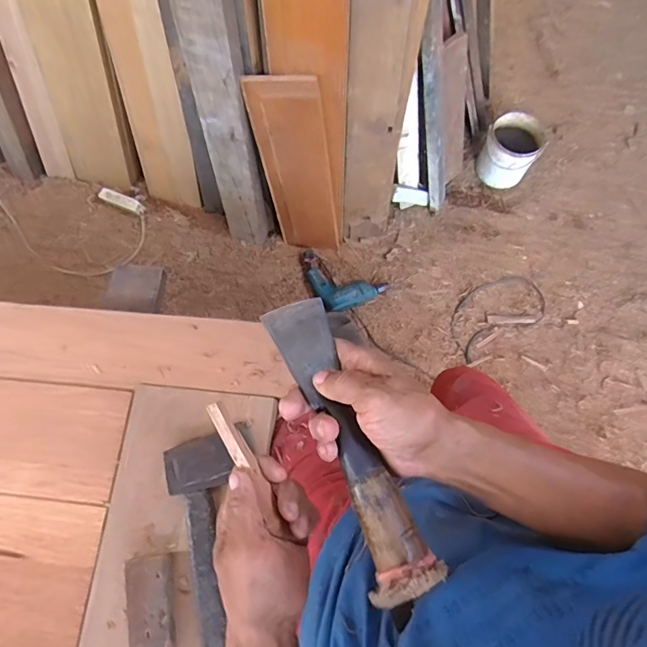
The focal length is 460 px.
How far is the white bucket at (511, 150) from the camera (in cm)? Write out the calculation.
Edges: (525, 112), (497, 189)
Real size ≈ 27.5 cm
Apparent size = sqrt((525 - 497)^2 + (189 - 112)^2) = 82 px
Distance = focal length * real size / apparent size = 460 * 27.5 / 82 = 154.3 cm
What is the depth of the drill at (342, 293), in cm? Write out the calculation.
Edges: (305, 273), (384, 292)
Real size ≈ 25.6 cm
Apparent size = sqrt((384 - 305)^2 + (292 - 273)^2) = 81 px
Distance = focal length * real size / apparent size = 460 * 25.6 / 81 = 145.4 cm
